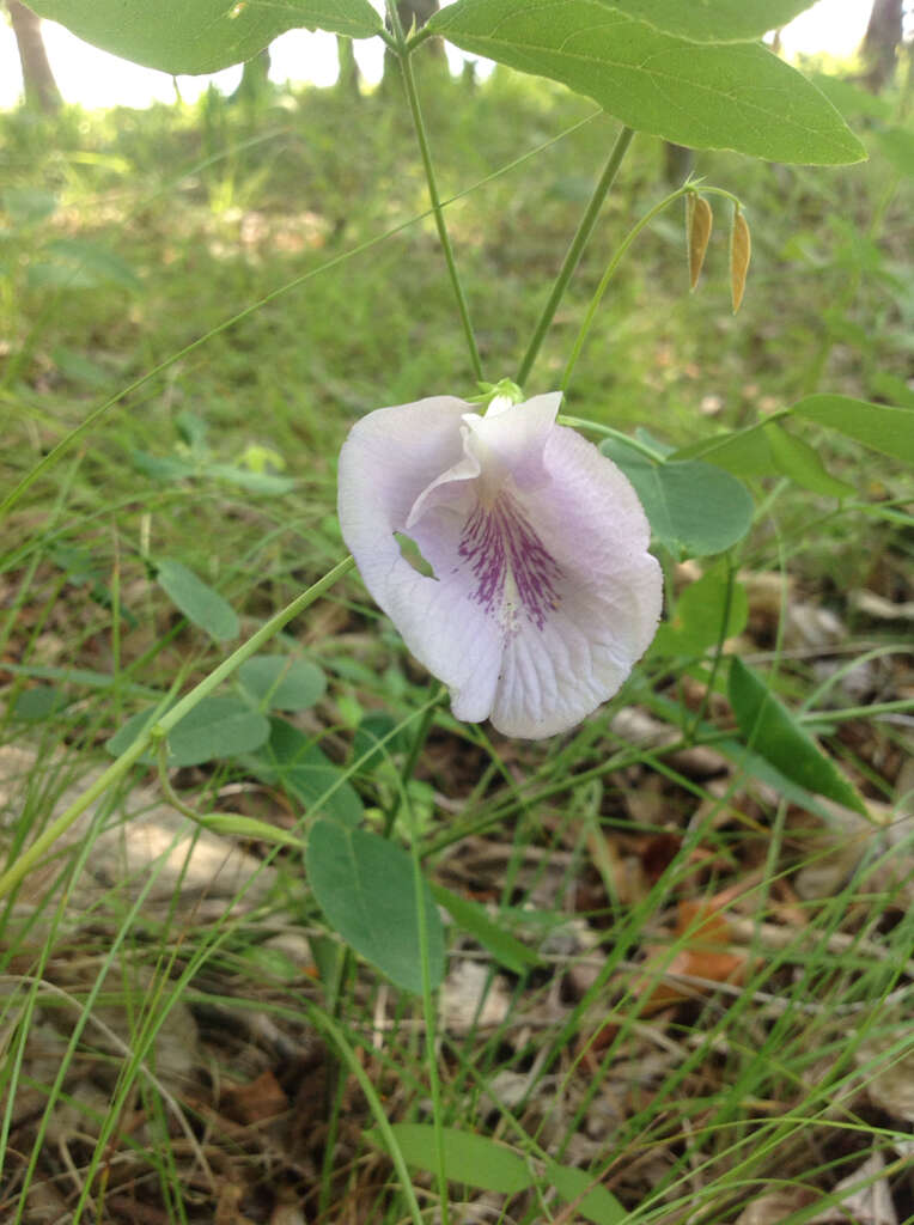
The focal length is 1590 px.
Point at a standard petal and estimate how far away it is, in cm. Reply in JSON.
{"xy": [379, 560], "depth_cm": 21.3}
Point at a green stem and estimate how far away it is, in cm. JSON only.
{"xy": [574, 250], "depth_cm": 24.0}
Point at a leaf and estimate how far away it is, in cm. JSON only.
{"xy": [373, 902], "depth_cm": 25.1}
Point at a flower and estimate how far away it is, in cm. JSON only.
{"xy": [501, 556], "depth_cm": 22.6}
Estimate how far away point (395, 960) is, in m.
0.242
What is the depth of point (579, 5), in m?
0.215
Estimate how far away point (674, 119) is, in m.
0.223
